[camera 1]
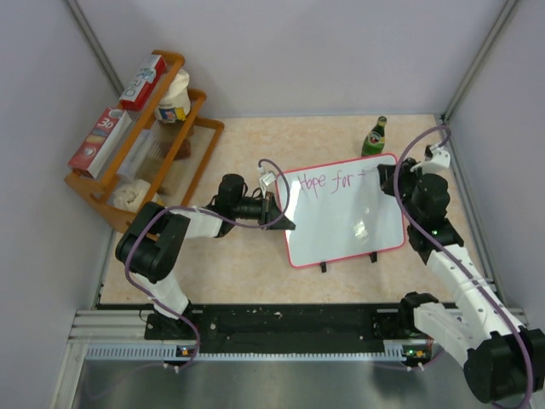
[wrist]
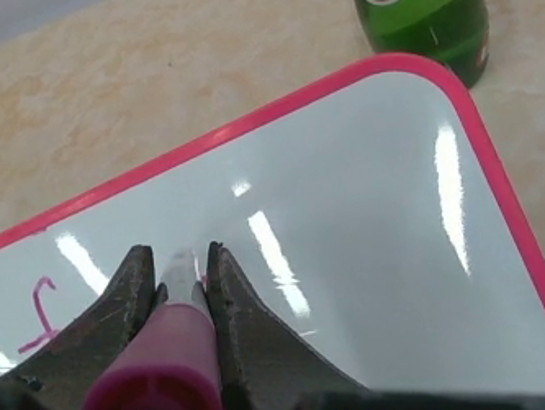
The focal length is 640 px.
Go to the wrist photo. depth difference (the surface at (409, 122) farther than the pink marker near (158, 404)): 0.14 m
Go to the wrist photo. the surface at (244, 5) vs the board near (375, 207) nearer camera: The board near (375, 207)
